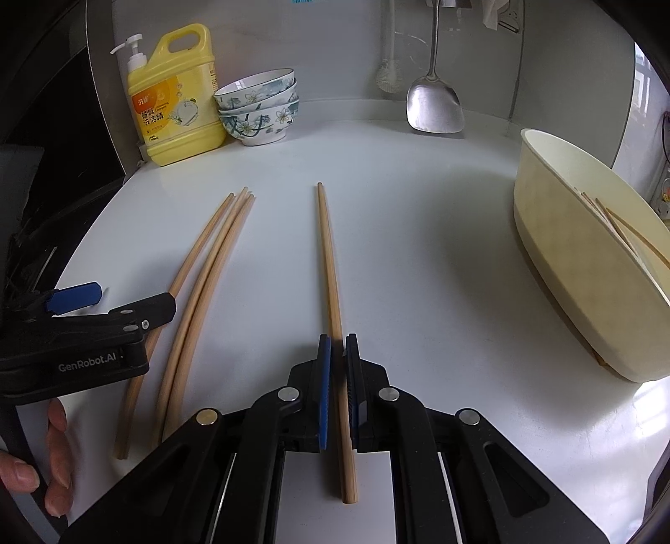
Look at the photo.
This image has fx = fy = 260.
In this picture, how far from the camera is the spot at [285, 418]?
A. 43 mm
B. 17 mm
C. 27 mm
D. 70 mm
D
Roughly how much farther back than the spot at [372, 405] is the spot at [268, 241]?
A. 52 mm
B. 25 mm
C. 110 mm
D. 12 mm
C
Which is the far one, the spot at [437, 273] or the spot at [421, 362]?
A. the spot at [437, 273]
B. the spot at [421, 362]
A
